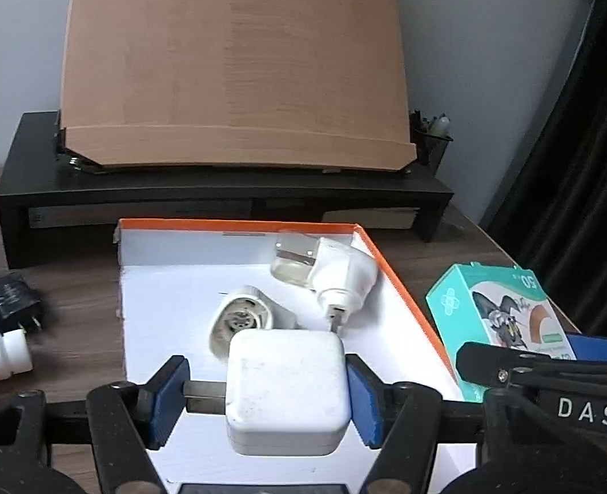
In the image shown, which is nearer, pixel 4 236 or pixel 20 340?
pixel 20 340

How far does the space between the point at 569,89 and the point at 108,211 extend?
84.8cm

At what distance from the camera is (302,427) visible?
0.12m

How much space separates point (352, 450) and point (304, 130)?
0.991 ft

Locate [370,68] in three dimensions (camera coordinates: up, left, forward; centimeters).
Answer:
(20.6, -8.1, 46.1)

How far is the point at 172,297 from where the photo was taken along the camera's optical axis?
0.33m

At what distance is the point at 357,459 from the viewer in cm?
25.8

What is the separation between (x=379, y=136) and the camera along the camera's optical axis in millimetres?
470

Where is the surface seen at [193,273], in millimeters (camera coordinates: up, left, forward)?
(-22, 96, 364)

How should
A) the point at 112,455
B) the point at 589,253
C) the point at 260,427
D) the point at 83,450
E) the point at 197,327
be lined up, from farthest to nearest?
1. the point at 589,253
2. the point at 197,327
3. the point at 83,450
4. the point at 260,427
5. the point at 112,455

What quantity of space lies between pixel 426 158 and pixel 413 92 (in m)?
0.12

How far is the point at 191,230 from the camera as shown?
352mm

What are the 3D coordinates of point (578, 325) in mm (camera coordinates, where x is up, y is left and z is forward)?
(-161, -610, 785)

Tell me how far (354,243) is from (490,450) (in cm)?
35.1

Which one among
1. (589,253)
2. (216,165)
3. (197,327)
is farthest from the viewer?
(589,253)

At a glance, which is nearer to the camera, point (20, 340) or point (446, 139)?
point (20, 340)

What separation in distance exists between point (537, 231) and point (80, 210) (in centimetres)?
87.1

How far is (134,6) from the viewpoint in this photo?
1.082 ft

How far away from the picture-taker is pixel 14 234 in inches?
11.48

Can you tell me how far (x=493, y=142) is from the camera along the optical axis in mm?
813

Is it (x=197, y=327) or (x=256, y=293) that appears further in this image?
(x=197, y=327)

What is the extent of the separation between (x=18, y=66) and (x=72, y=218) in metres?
0.21

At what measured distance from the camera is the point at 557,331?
7.83 inches
